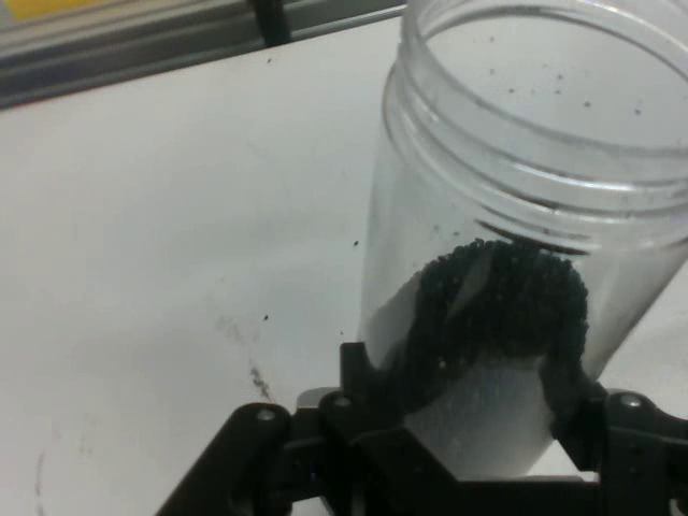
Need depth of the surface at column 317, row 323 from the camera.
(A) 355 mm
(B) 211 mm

A

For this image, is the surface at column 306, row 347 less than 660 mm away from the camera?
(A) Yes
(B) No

A

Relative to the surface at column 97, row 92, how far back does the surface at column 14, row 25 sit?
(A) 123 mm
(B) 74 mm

A

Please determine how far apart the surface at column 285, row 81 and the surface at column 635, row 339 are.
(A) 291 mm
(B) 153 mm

A

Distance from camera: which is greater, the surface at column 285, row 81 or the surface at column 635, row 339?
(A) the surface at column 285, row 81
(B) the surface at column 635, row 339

A

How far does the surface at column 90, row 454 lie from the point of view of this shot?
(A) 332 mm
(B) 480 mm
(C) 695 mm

A

